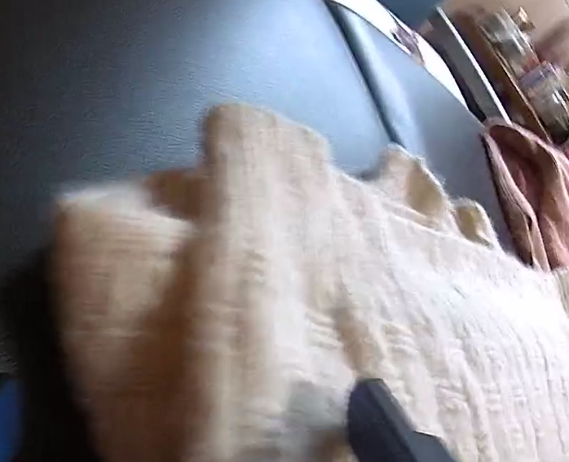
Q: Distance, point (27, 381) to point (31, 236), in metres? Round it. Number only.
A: 0.04
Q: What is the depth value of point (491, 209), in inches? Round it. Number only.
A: 19
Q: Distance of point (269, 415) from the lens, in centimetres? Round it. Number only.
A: 10
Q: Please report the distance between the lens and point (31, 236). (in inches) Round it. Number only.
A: 5
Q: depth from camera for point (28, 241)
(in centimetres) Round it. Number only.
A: 12
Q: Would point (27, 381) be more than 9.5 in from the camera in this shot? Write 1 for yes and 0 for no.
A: 0
